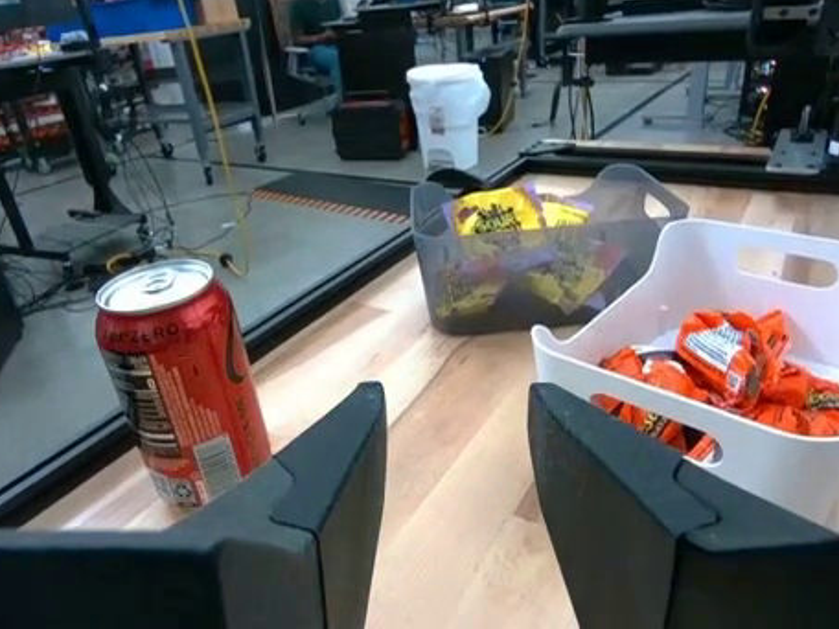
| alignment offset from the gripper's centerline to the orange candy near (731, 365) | 5.9 inches right, 2.9 inches down |
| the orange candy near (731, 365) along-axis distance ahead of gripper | 6.6 inches |
